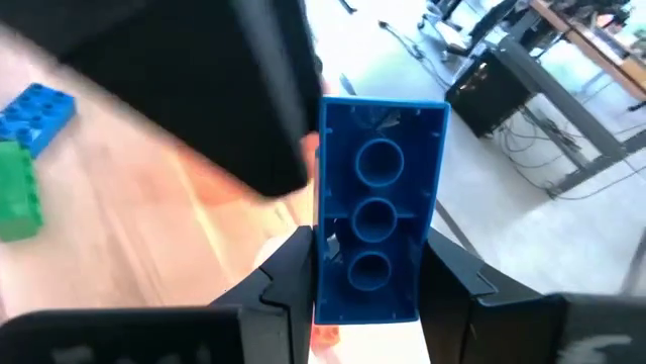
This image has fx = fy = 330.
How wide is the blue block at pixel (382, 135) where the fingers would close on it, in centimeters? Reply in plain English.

I'd put it at 3 cm.

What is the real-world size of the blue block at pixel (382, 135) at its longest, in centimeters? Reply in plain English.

Maybe 6 cm.

